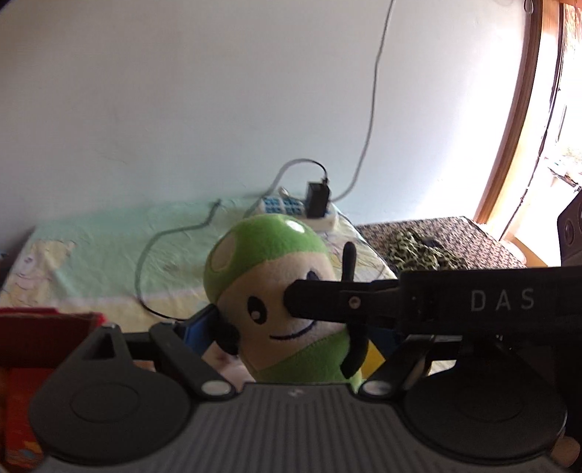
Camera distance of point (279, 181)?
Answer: It's roughly 0.654 m from the lens.
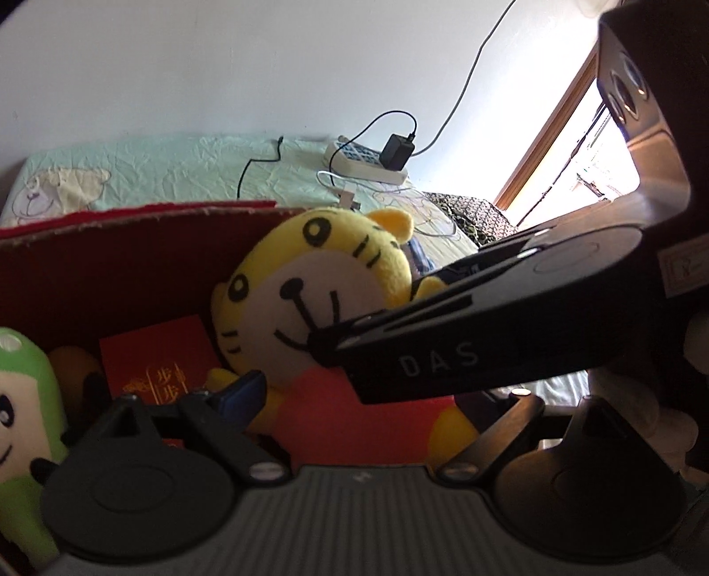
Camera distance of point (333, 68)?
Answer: It's roughly 0.530 m from the lens.
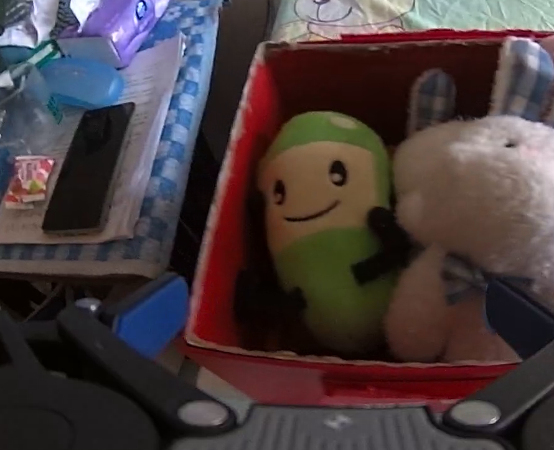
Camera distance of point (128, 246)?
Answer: It's roughly 0.387 m from the lens.
